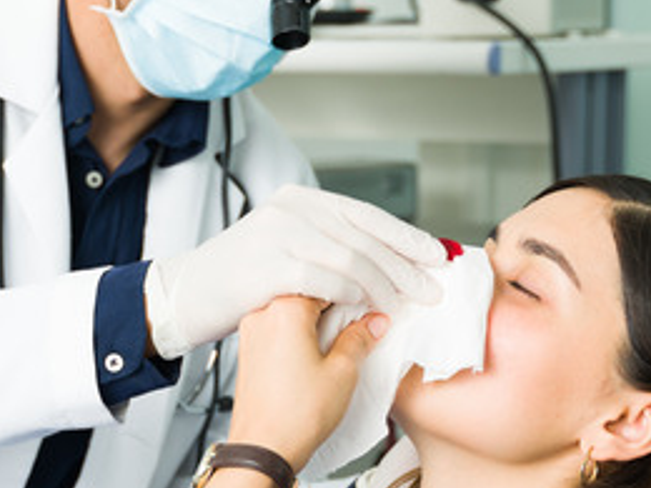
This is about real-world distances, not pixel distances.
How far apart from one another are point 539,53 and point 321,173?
0.40 metres

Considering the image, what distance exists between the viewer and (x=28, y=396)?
1.10m

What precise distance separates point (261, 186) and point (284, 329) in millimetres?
521

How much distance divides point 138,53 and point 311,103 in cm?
96

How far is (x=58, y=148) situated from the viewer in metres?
1.40

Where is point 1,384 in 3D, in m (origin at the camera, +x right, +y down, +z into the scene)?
(-0.22, 0.10, 1.11)

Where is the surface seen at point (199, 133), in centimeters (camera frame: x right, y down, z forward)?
(-12, -10, 150)

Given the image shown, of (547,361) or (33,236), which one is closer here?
(547,361)

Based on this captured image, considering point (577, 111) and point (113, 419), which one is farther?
point (577, 111)

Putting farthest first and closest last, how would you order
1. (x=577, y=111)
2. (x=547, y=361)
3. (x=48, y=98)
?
(x=577, y=111) > (x=48, y=98) > (x=547, y=361)

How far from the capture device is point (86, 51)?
1.45m

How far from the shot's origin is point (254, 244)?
1082 millimetres

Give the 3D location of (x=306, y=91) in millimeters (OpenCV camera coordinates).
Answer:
(-27, -216, 2319)

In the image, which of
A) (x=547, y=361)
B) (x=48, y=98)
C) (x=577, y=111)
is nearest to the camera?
(x=547, y=361)

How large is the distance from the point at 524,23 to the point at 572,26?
10 centimetres

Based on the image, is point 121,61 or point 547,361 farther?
point 121,61

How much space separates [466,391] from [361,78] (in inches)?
48.3

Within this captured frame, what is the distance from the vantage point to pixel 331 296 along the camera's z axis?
1.07m

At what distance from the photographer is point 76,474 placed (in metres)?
1.43

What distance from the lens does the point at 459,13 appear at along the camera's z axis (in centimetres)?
203

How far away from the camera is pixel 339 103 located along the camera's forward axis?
2318 millimetres

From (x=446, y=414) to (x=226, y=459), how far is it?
0.18 m

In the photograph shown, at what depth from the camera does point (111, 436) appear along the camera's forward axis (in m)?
1.42
